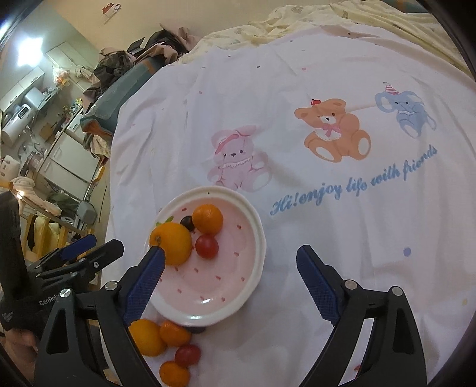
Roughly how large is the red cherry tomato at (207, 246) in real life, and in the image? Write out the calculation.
Physical size ≈ 3.2 cm
Edges: (194, 245), (218, 248)
Size in pixels = sqrt((218 - 194)^2 + (248 - 245)^2) = 24 px
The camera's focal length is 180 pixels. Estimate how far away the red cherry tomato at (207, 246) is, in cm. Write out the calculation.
Distance from the camera = focal length * physical size / size in pixels = 180 * 3.2 / 24 = 24.0 cm
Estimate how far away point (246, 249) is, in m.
0.225
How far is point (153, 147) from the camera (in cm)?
41.1
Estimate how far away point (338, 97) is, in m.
0.246
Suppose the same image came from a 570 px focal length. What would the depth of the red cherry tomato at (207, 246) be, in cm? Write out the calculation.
Distance from the camera = focal length * physical size / size in pixels = 570 * 3.2 / 24 = 76.0 cm
